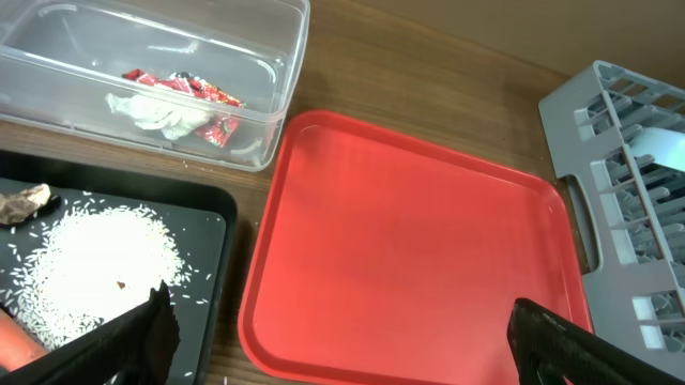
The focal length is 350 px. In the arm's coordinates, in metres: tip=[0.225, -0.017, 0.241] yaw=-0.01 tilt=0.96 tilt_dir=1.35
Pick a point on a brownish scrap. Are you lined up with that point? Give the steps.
Brownish scrap: at (23, 203)
Going straight down, the gripper lands at: (260, 352)
Gap right in the picture ≈ -0.215 m
Gap up in the picture ≈ 0.110 m
Picture right, in the arm's axes = (cos(yaw), sin(yaw)) = (cos(-0.01), sin(-0.01)) = (1.000, -0.010)
Picture up, in the arm's axes = (-sin(yaw), cos(yaw)) = (0.010, 1.000)
Move = gap right × picture right + gap up × picture up = -0.215 × (1.000, -0.010) + 0.110 × (0.010, 1.000) = (-0.214, 0.112) m
Target = tip + move = (0.225, -0.017) + (-0.214, 0.112) = (0.011, 0.095) m
Distance to move = √((-0.214)² + 0.112²) = 0.242 m
Lined up (within 0.02 m)? 0.242 ≥ 0.02, so no
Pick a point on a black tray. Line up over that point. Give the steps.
Black tray: at (214, 231)
Going straight down, the gripper lands at: (260, 352)
Gap right in the picture ≈ -0.058 m
Gap up in the picture ≈ 0.109 m
Picture right, in the arm's axes = (cos(yaw), sin(yaw)) = (cos(-0.01), sin(-0.01)) = (1.000, -0.010)
Picture up, in the arm's axes = (-sin(yaw), cos(yaw)) = (0.010, 1.000)
Move = gap right × picture right + gap up × picture up = -0.058 × (1.000, -0.010) + 0.109 × (0.010, 1.000) = (-0.057, 0.110) m
Target = tip + move = (0.225, -0.017) + (-0.057, 0.110) = (0.168, 0.093) m
Distance to move = √((-0.057)² + 0.110²) = 0.124 m
Lined up before the move (within 0.02 m)? 0.124 ≥ 0.02, so no
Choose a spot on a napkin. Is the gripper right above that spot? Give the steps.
Napkin: at (150, 107)
Going straight down, the gripper lands at: (260, 352)
Gap right in the picture ≈ -0.130 m
Gap up in the picture ≈ 0.204 m
Picture right, in the arm's axes = (cos(yaw), sin(yaw)) = (cos(-0.01), sin(-0.01)) = (1.000, -0.010)
Picture up, in the arm's axes = (-sin(yaw), cos(yaw)) = (0.010, 1.000)
Move = gap right × picture right + gap up × picture up = -0.130 × (1.000, -0.010) + 0.204 × (0.010, 1.000) = (-0.128, 0.205) m
Target = tip + move = (0.225, -0.017) + (-0.128, 0.205) = (0.097, 0.188) m
Distance to move = √((-0.128)² + 0.205²) = 0.242 m
Lined up (within 0.02 m)? 0.242 ≥ 0.02, so no
